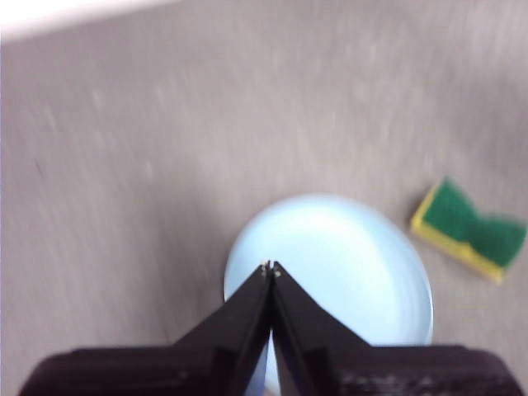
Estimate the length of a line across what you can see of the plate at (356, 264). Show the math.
True size ~ 20.8 cm
Edges: (240, 234), (431, 293)
Size in pixels = sqrt((431 - 240)**2 + (293 - 234)**2) = 200 px
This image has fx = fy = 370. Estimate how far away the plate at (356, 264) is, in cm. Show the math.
Depth = focal length * true size / size in pixels = 370 * 20.8 / 200 = 38.5 cm
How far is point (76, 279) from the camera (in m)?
0.39
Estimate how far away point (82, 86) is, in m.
0.55
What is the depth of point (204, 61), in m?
0.59
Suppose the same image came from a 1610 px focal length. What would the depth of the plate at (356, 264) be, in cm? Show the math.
Depth = focal length * true size / size in pixels = 1610 * 20.8 / 200 = 167.4 cm
